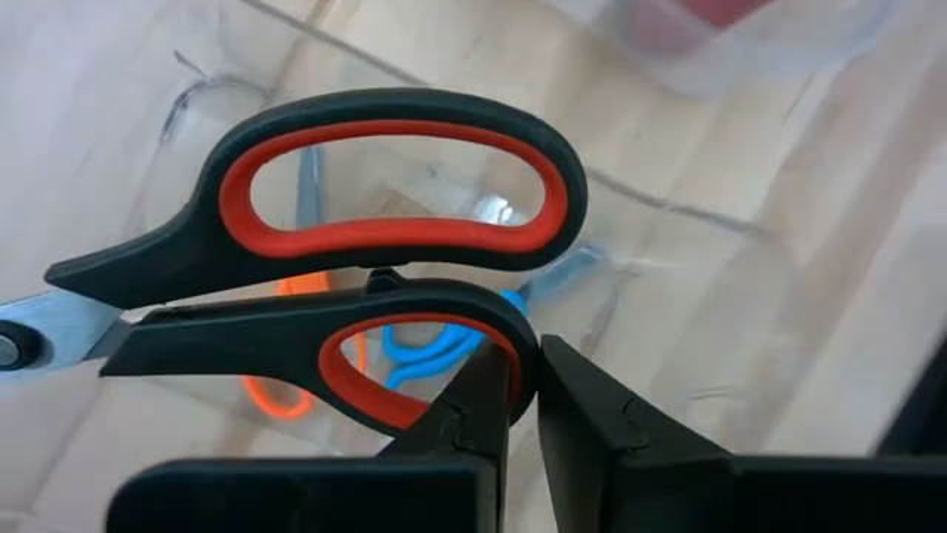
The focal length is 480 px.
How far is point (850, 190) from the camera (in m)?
0.273
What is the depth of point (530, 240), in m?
0.100
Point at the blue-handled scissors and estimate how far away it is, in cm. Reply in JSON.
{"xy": [425, 360], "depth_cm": 24.2}
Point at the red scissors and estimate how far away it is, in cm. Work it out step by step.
Pixel: (271, 338)
Edges: (276, 377), (316, 96)
Size in pixels = sqrt((316 - 276)**2 + (377 - 96)**2) = 284 px
Actual size ~ 5.8 cm
Distance from the camera = focal length * actual size / size in pixels = 480 * 5.8 / 284 = 9.8 cm
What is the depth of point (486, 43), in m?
0.237
